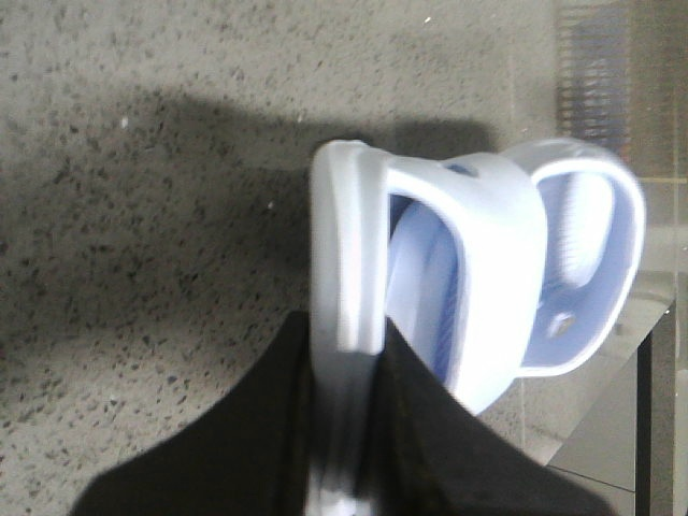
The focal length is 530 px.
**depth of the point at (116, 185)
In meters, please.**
0.164 meters

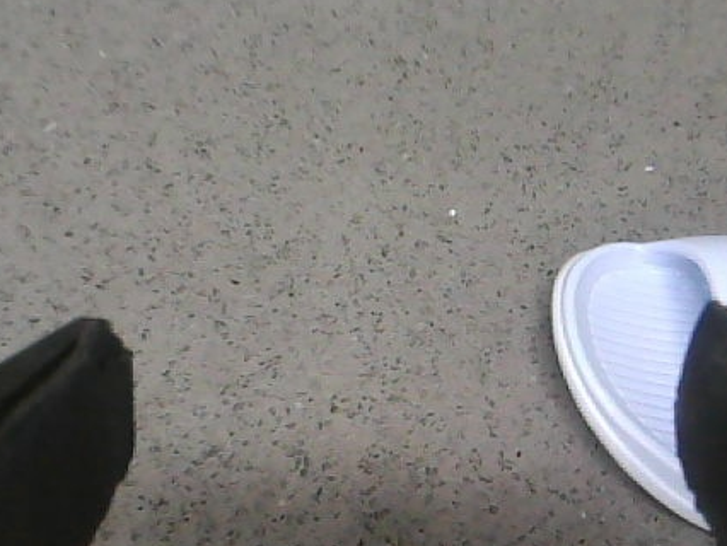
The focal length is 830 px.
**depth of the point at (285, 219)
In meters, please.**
0.325 meters

